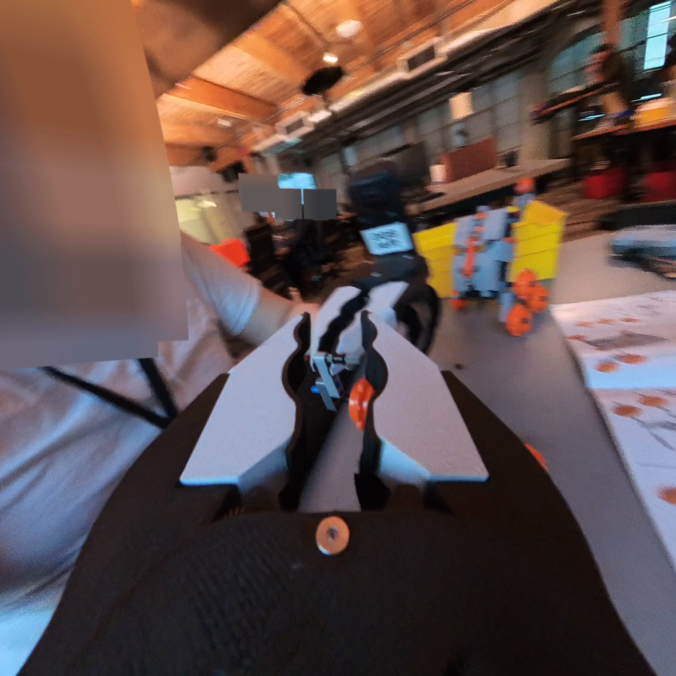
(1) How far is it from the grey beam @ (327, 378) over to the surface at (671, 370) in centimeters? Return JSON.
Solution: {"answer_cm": 29.1}
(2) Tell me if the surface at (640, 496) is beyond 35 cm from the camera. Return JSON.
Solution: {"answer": false}
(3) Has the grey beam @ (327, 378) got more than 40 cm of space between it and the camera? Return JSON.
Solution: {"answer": false}
